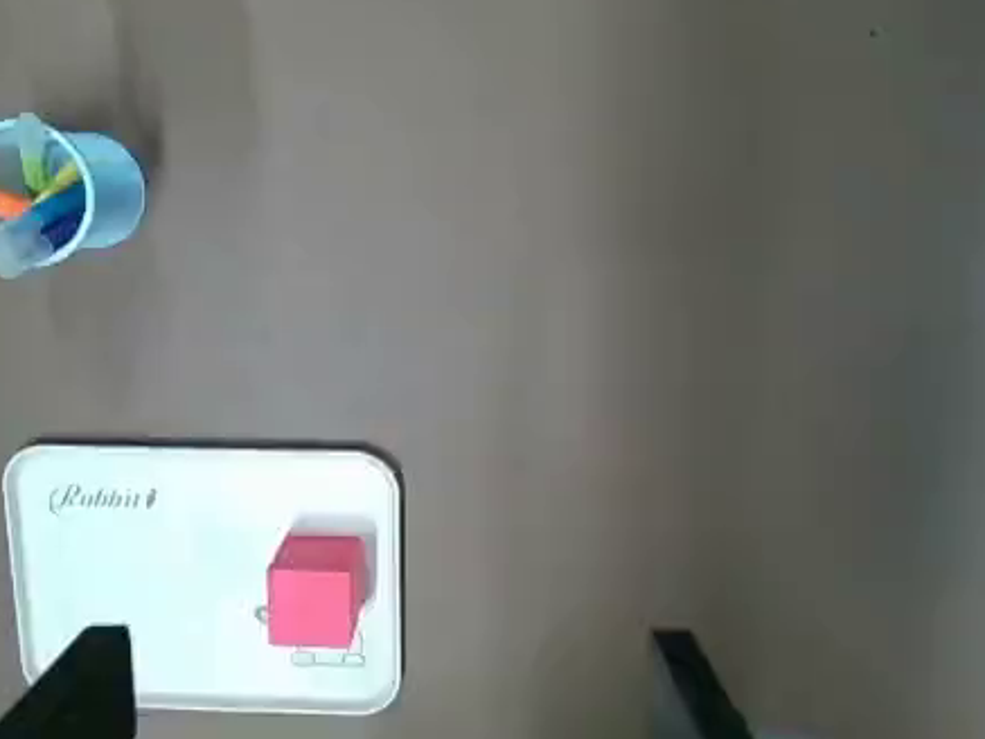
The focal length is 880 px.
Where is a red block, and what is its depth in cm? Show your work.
Location: (318, 571)
Endpoints: (317, 537), (317, 645)
Size in pixels = 645 - 537 = 108 px
Real size ≈ 7.8 cm
Distance = focal length · real size / size in pixels = 880 · 7.8 / 108 = 63.6 cm
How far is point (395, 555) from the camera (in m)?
0.68
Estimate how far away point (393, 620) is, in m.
0.69
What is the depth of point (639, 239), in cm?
62.3
